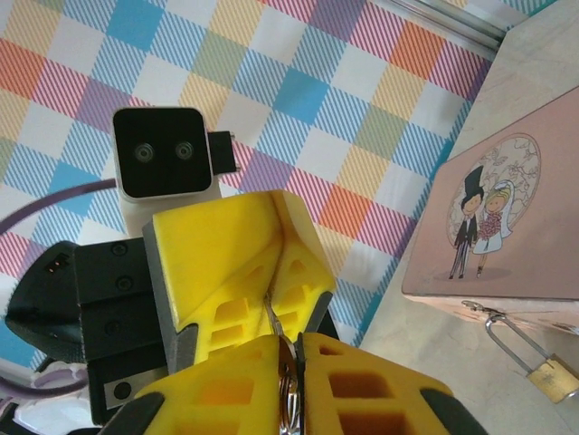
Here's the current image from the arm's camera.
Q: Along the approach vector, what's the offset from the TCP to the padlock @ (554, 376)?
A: Approx. 12.3cm.
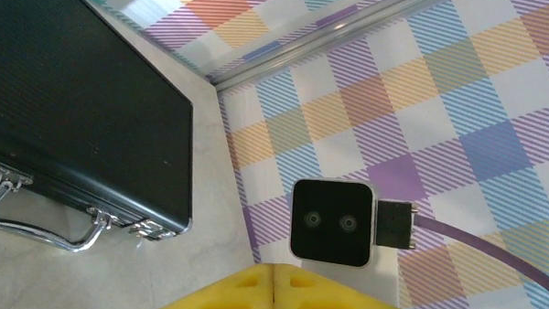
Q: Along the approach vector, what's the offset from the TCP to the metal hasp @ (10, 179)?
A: Approx. 17.3cm.
